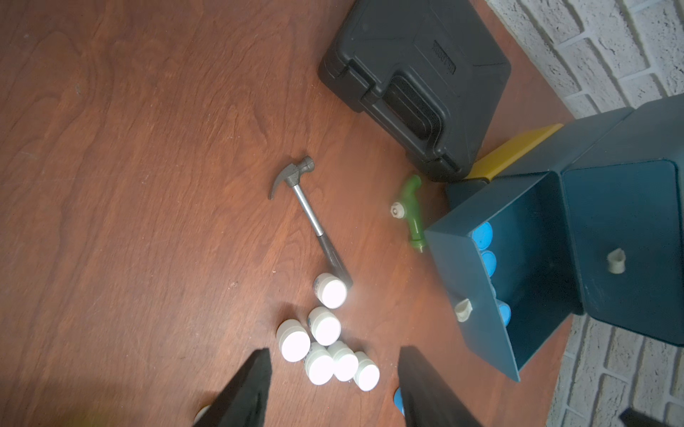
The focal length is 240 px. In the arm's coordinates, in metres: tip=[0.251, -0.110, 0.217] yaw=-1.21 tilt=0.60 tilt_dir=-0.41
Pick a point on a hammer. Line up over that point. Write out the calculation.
Hammer: pixel (293, 171)
Spot straight below the gripper: (262, 256)
Error right in the picture ≈ 0.034 m
Error up in the picture ≈ 0.094 m
Picture right, in the arm's axes = (cos(yaw), sin(yaw)) = (cos(-1.21), sin(-1.21)) = (0.353, -0.936)
Picture up, in the arm's axes = (-sin(yaw), cos(yaw)) = (0.936, 0.353)
Move = error right * picture right + error up * picture up = 0.034 * (0.353, -0.936) + 0.094 * (0.936, 0.353) = (0.100, 0.001) m
Target = tip + move = (0.251, -0.110) + (0.100, 0.001) = (0.351, -0.109) m
Distance to move = sqrt(0.100^2 + 0.001^2) = 0.100 m
Lined up before the move (within 0.02 m)? 0.100 >= 0.02, so no
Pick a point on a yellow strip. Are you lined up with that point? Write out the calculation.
Yellow strip: pixel (499, 159)
Spot straight below the gripper: (262, 256)
Error right in the picture ≈ 0.331 m
Error up in the picture ≈ 0.119 m
Picture right, in the arm's axes = (cos(yaw), sin(yaw)) = (cos(-1.21), sin(-1.21)) = (0.353, -0.936)
Picture up, in the arm's axes = (-sin(yaw), cos(yaw)) = (0.936, 0.353)
Move = error right * picture right + error up * picture up = 0.331 * (0.353, -0.936) + 0.119 * (0.936, 0.353) = (0.228, -0.268) m
Target = tip + move = (0.251, -0.110) + (0.228, -0.268) = (0.479, -0.378) m
Distance to move = sqrt(0.228^2 + (-0.268)^2) = 0.352 m
Lined up (within 0.02 m)? 0.352 >= 0.02, so no
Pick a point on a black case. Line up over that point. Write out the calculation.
Black case: pixel (414, 64)
Spot straight below the gripper: (262, 256)
Error right in the picture ≈ 0.165 m
Error up in the picture ≈ 0.209 m
Picture right, in the arm's axes = (cos(yaw), sin(yaw)) = (cos(-1.21), sin(-1.21)) = (0.353, -0.936)
Picture up, in the arm's axes = (-sin(yaw), cos(yaw)) = (0.936, 0.353)
Move = error right * picture right + error up * picture up = 0.165 * (0.353, -0.936) + 0.209 * (0.936, 0.353) = (0.254, -0.081) m
Target = tip + move = (0.251, -0.110) + (0.254, -0.081) = (0.505, -0.191) m
Distance to move = sqrt(0.254^2 + (-0.081)^2) = 0.267 m
Lined up before the move (within 0.02 m)? 0.267 >= 0.02, so no
